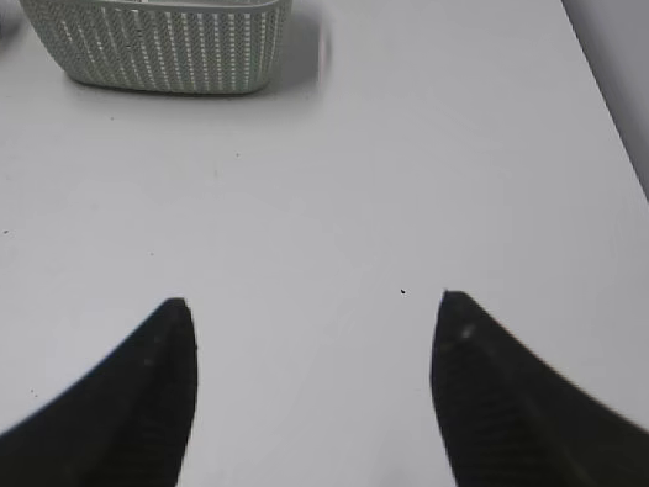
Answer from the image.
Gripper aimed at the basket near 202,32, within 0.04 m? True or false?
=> false
